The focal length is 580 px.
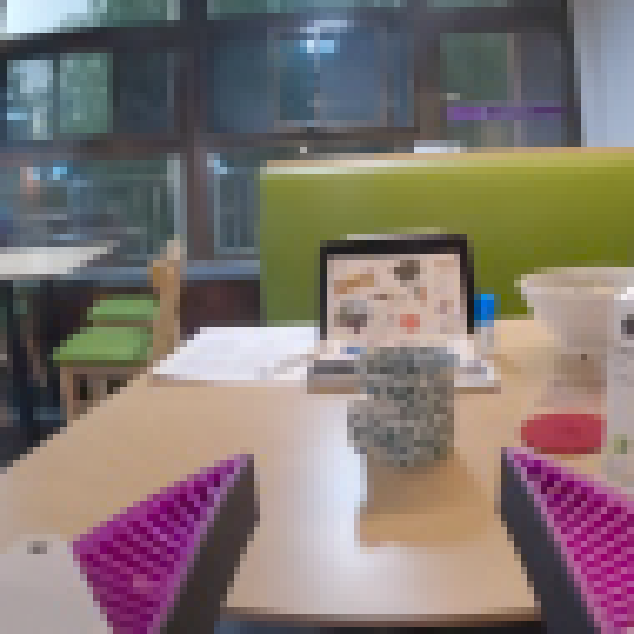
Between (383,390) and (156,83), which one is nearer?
(383,390)

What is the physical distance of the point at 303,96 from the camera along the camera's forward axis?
3178 millimetres

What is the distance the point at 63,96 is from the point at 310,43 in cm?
153.7

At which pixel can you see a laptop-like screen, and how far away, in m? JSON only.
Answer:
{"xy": [397, 296], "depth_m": 0.924}

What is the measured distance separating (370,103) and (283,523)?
312.2 cm

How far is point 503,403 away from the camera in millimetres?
590

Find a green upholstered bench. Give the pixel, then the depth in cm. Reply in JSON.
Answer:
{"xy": [497, 210], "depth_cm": 139.1}

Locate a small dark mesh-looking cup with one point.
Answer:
(410, 410)

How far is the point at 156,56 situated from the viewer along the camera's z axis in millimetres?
3095

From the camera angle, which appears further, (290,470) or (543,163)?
(543,163)

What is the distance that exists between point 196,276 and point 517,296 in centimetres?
217.7

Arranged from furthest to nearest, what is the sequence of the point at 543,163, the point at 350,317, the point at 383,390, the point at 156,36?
1. the point at 156,36
2. the point at 543,163
3. the point at 350,317
4. the point at 383,390

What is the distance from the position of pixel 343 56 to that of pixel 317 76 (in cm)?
19.7

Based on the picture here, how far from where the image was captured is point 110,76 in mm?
3103

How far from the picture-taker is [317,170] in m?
1.451

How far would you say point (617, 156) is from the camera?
1320 millimetres

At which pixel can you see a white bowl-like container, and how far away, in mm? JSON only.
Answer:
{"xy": [577, 323], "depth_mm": 660}

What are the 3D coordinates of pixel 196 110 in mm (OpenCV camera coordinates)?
(-715, -1167, 3170)

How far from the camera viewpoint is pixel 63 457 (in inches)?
20.12

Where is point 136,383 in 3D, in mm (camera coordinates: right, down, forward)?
(-234, 91, 732)

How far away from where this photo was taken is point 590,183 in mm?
1340
